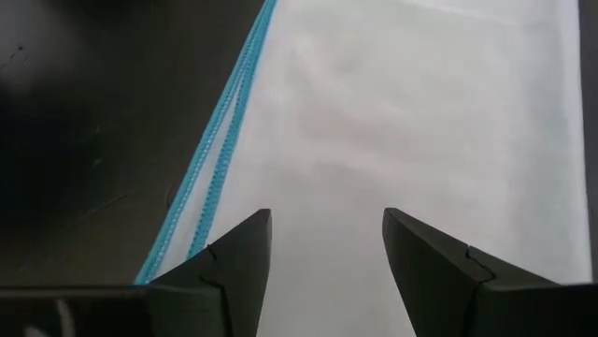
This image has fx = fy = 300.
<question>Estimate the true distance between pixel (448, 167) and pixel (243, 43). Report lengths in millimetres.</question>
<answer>That's roughly 126 millimetres.</answer>
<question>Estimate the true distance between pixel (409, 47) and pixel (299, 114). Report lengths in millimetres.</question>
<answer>That's roughly 76 millimetres.</answer>
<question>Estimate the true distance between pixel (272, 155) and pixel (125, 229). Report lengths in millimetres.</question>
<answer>That's roughly 73 millimetres.</answer>
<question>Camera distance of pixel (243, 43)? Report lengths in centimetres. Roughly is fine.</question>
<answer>Close to 17 centimetres.</answer>
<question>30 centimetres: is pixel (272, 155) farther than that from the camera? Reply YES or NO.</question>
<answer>NO.</answer>
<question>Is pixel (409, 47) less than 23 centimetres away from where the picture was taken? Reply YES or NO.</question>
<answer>YES.</answer>
